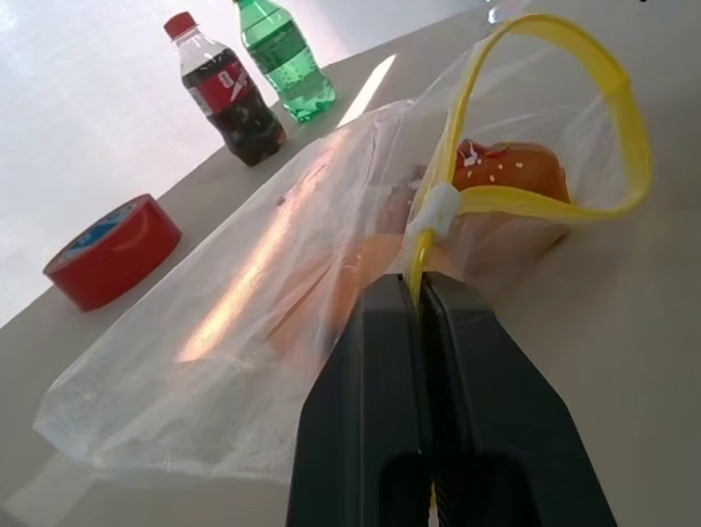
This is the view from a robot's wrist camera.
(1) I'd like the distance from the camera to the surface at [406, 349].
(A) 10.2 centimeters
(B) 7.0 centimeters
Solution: (B) 7.0 centimeters
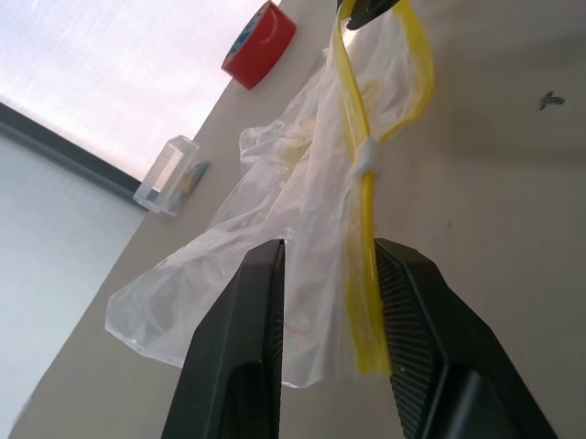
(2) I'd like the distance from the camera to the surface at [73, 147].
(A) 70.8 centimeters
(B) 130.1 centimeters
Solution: (A) 70.8 centimeters
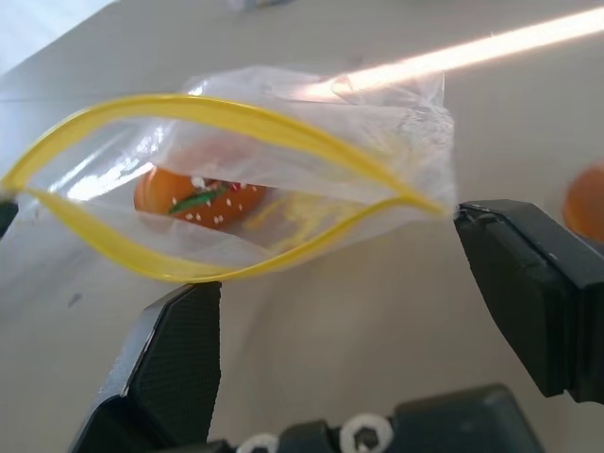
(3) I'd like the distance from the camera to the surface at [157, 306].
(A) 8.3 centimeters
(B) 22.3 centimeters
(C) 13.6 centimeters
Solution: (A) 8.3 centimeters
